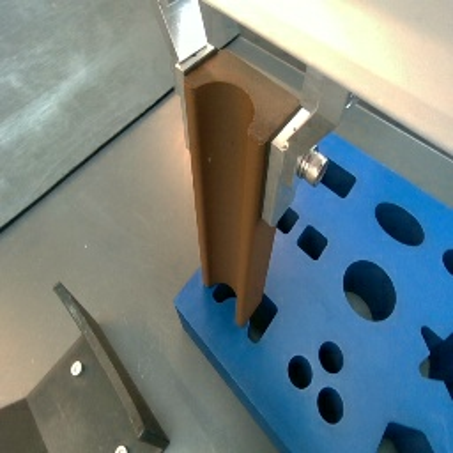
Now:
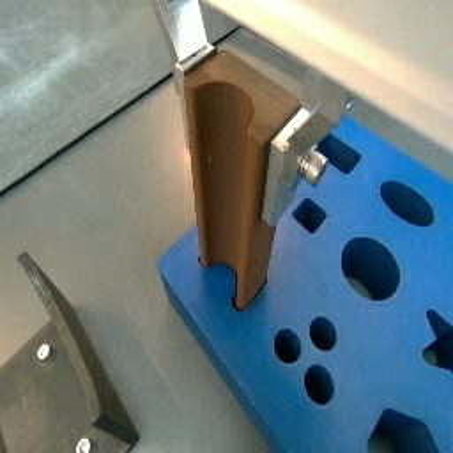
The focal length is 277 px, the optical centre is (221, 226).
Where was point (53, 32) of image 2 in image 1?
[62, 54]
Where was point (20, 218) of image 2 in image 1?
[40, 239]
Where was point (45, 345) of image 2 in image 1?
[77, 362]
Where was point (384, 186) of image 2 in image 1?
[379, 208]
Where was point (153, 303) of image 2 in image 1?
[172, 318]
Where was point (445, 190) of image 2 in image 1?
[434, 210]
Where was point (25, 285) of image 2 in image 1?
[52, 305]
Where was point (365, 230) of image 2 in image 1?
[363, 254]
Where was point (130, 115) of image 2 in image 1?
[137, 131]
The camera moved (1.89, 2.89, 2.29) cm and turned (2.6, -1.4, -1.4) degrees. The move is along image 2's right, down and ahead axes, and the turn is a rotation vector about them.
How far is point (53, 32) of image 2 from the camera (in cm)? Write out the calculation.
Match in image 1: (62, 54)
Lens distortion: small, but non-square pixels can throw off triangulation
Depth by eye ≈ 36.1 cm
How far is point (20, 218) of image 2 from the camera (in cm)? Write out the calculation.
Match in image 1: (40, 239)
Lens distortion: small
With the camera's turn undone = (40, 239) rotated by (-2.6, 1.4, 1.4) degrees = (49, 247)
Parallax in x = 49 − 20 = 29 px
Pixels from centre = 49 − 221 = -172 px
Depth = (focal length × move right − pixels from centre × move ahead) / parallax = (277 × 1.89 − (-172) × 2.29) / 29 = (523.53 − (-393.88)) / 29 = 917.41 / 29 = 31.6 cm
